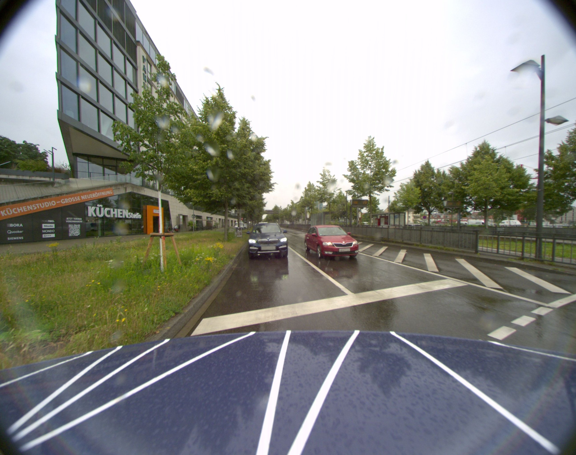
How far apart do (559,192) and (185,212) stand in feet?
180

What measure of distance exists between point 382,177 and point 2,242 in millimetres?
26019

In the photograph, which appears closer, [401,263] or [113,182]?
[401,263]

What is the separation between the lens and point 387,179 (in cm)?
1540

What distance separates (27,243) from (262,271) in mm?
18810

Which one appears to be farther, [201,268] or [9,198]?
[9,198]

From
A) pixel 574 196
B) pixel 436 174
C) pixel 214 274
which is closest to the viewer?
pixel 214 274

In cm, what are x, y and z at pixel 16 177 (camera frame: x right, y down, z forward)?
(-2383, -457, 1766)

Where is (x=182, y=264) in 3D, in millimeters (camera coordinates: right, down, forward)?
(-3228, 1039, 6121)

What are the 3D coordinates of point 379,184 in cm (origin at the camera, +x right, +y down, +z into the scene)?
(701, -349, 1567)

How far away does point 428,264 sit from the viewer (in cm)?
769

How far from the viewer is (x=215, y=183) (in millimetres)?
13810

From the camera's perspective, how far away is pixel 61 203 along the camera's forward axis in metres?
16.5

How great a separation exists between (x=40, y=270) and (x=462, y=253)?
592 inches

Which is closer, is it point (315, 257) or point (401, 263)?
point (401, 263)

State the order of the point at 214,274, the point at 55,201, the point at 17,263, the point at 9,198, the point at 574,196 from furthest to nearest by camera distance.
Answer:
the point at 574,196 → the point at 55,201 → the point at 9,198 → the point at 17,263 → the point at 214,274

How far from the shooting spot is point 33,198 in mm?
14771

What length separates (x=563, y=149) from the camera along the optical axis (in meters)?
20.2

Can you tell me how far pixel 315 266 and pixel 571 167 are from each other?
31.9 metres

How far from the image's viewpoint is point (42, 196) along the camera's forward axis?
1551 centimetres

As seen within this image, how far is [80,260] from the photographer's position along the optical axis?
6901mm

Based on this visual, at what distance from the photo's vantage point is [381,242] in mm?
14307

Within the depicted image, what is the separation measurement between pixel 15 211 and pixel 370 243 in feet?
80.0
